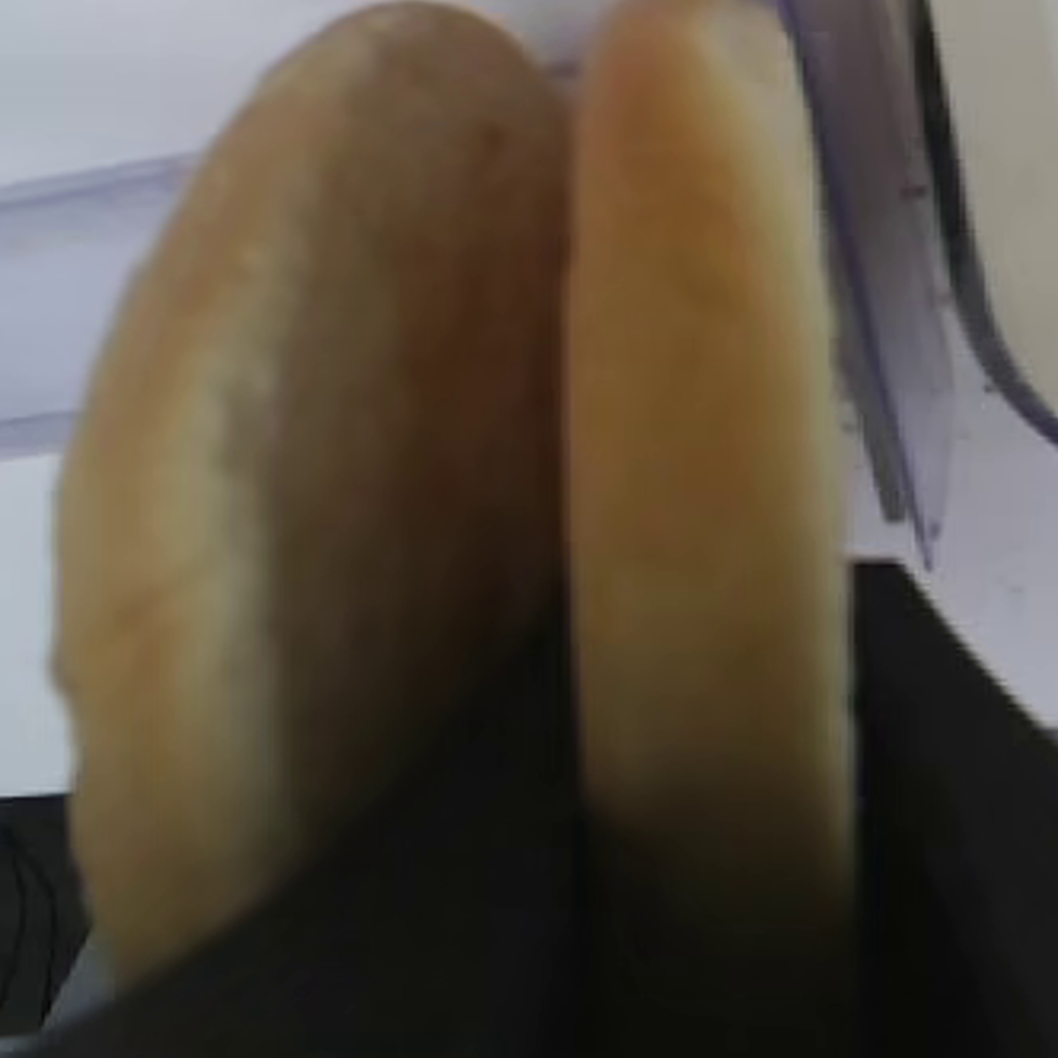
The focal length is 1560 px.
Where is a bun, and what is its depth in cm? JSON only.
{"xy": [702, 406], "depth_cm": 7.9}
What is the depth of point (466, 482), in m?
0.111
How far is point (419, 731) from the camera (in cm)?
10.1
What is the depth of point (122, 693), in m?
0.087
